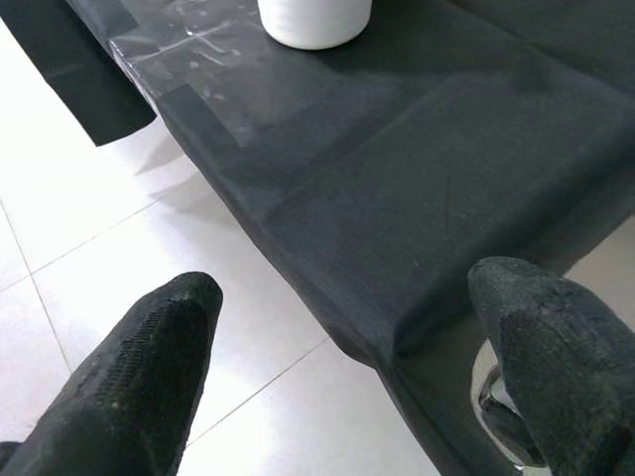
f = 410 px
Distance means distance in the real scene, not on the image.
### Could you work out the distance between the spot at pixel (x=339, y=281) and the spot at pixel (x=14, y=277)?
1192 mm.

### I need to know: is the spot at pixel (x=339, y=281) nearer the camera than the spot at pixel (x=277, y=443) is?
Yes.

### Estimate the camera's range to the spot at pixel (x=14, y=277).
1048 mm.

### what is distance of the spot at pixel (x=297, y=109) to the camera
244 mm.

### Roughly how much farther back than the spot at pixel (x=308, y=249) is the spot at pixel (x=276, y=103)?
50 mm.

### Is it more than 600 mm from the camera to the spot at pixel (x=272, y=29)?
No.

